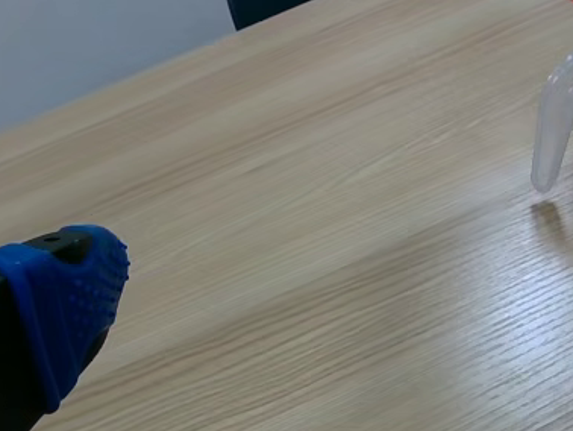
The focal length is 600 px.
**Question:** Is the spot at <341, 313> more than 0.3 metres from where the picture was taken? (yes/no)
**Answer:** Yes.

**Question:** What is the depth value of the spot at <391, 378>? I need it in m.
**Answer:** 0.339 metres.

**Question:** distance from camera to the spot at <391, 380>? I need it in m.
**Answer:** 0.338 metres.

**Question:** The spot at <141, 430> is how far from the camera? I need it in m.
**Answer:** 0.364 metres.

